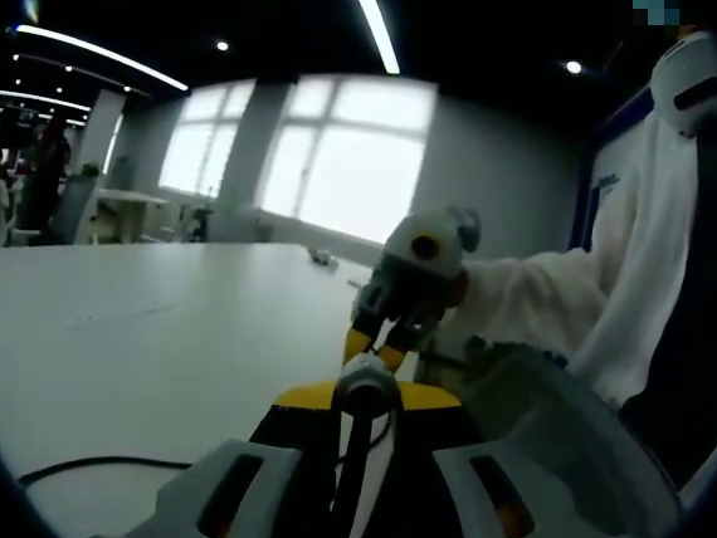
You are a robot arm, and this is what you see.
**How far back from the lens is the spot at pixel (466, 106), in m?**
Close to 2.142 meters.

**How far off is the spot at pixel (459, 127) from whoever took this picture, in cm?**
It's 219.2 centimeters away.

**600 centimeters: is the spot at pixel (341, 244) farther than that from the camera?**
No.

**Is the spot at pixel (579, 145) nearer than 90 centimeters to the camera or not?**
No.

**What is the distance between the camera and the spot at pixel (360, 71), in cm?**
Maybe 240.8 centimeters.

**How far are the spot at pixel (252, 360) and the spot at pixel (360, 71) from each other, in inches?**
~122.1 inches

